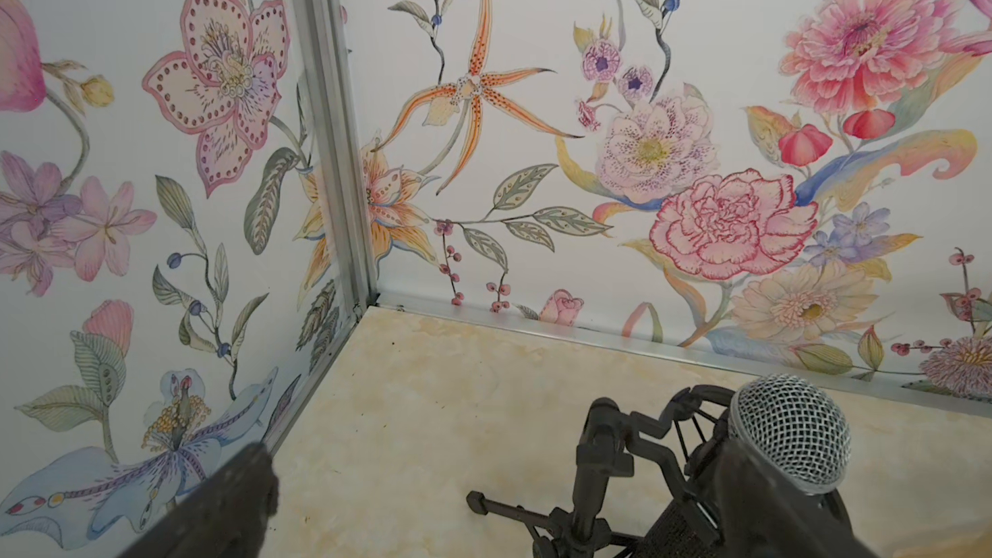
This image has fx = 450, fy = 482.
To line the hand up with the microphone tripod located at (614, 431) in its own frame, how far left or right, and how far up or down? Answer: 5.9 centimetres to the right, 11.1 centimetres down.
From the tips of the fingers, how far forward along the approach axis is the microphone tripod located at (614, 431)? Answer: About 9.7 centimetres.
